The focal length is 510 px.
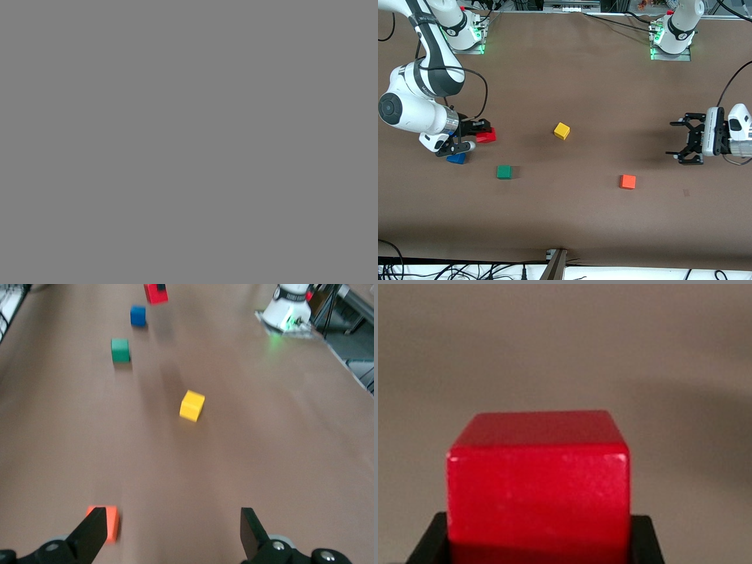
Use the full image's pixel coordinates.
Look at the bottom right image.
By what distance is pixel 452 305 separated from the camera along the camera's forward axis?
348 millimetres

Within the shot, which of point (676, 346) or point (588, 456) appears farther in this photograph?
point (676, 346)

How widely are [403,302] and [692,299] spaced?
0.668 ft

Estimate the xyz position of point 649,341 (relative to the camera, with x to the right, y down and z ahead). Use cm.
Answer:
(5.4, -5.3, 31.9)

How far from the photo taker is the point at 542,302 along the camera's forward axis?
329 millimetres

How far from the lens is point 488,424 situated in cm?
17.2

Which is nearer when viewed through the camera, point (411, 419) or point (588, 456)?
point (588, 456)

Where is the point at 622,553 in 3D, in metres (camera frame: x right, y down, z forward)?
(0.016, 0.036, 0.146)

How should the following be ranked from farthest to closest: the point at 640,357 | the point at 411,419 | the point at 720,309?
the point at 411,419 → the point at 640,357 → the point at 720,309

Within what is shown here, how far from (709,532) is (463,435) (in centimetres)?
25.3

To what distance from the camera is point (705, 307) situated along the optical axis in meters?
0.300

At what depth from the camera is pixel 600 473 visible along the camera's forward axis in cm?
14.2

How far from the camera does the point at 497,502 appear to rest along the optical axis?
0.144m

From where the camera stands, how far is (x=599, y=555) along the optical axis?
14.7 centimetres

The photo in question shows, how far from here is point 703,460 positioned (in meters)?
0.341

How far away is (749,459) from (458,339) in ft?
0.707

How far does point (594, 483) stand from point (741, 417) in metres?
0.208
